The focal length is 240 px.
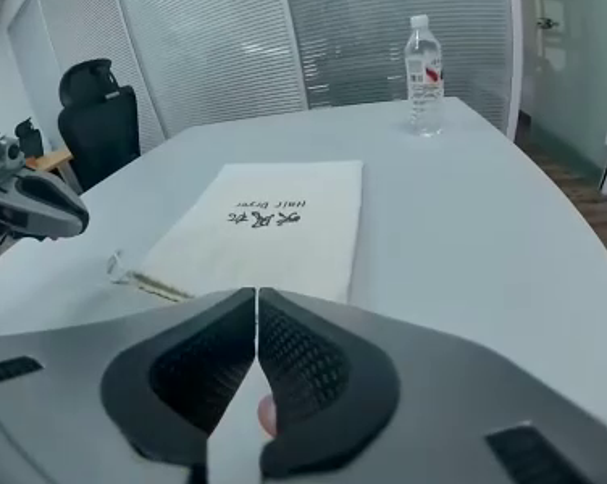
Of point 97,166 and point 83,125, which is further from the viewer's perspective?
point 97,166

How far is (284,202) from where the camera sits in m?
0.342

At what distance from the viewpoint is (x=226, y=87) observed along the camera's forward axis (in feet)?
3.802

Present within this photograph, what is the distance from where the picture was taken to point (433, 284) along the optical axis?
226 mm

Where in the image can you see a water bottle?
(426, 75)

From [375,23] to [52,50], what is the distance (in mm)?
2673

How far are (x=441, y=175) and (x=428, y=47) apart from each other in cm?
24.2

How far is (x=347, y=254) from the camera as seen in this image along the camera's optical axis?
0.829 ft

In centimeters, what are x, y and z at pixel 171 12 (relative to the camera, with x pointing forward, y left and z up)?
(84.1, 72.0, 126.6)

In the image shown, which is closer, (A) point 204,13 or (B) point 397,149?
(B) point 397,149

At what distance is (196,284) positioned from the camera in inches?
9.75

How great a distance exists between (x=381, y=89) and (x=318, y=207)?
1.066 meters

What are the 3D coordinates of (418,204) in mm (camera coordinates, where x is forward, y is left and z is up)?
(311, -152, 44)

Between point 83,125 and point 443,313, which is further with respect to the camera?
point 83,125

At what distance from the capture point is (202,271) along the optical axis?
26.1 centimetres

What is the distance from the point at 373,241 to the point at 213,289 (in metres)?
0.178

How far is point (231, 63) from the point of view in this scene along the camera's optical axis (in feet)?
3.445

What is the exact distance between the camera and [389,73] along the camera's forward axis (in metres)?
0.975
